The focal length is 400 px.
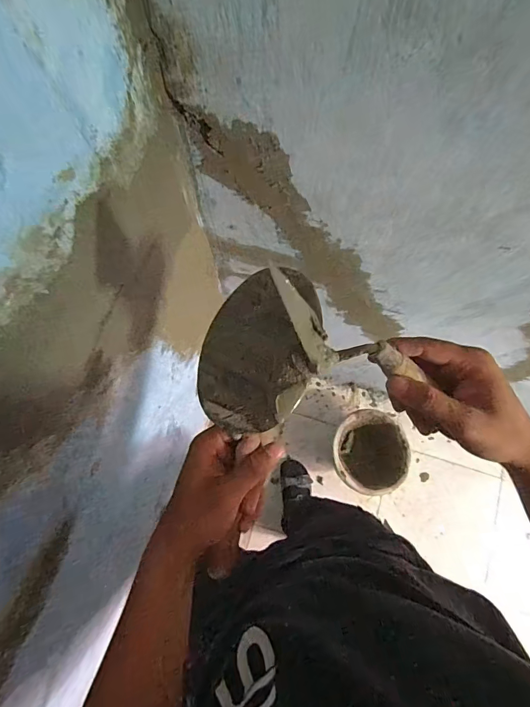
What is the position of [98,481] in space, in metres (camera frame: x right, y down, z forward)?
(-0.216, 0.166, 0.534)

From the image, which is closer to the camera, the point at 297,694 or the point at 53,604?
the point at 297,694

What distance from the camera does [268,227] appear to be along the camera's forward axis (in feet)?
1.951

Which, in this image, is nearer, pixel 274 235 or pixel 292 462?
pixel 274 235

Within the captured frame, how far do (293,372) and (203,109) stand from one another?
285 millimetres

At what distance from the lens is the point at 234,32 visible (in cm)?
31.4

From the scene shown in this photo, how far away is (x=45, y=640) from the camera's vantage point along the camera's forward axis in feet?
1.734

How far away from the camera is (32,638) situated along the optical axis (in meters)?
0.484

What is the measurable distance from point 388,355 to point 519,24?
0.241 m

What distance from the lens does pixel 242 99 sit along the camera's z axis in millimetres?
376

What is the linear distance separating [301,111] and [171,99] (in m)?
0.135

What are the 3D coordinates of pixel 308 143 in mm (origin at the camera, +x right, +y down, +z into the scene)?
(46, -221, 407)

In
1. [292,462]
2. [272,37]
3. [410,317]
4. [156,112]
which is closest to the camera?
[272,37]

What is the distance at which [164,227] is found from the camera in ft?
1.634

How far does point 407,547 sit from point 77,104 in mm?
622

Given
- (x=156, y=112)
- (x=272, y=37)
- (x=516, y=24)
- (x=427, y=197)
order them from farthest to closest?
1. (x=427, y=197)
2. (x=156, y=112)
3. (x=272, y=37)
4. (x=516, y=24)

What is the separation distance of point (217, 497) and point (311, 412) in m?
1.175

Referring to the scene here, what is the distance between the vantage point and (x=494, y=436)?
1.035ft

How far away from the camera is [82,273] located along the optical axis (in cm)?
34.8

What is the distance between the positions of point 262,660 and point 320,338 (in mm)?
293

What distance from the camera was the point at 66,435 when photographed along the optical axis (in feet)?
1.343

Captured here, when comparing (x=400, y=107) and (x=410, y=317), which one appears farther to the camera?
(x=410, y=317)

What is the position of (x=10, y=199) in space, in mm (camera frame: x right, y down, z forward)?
(-156, -96, 245)
